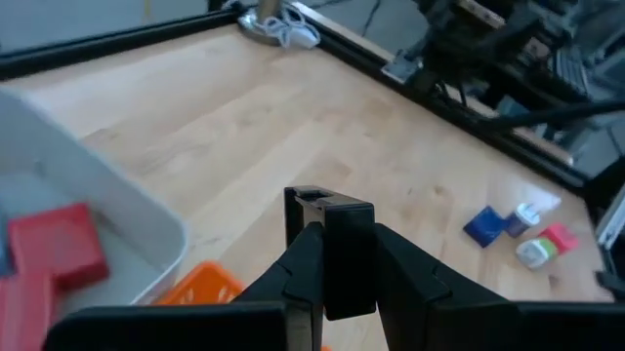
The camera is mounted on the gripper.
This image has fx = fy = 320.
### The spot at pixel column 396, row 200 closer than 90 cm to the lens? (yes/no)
yes

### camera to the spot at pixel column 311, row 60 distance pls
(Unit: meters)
about 0.592 m

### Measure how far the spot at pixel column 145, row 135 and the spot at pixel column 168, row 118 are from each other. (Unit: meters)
about 0.038 m

